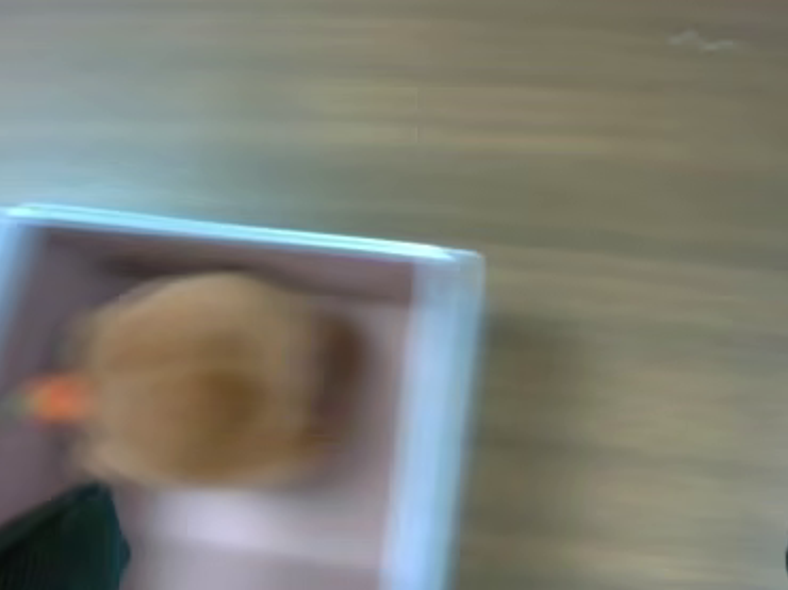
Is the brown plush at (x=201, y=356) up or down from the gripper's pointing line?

Down.

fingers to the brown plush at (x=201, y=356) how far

Approximately 18.9cm.

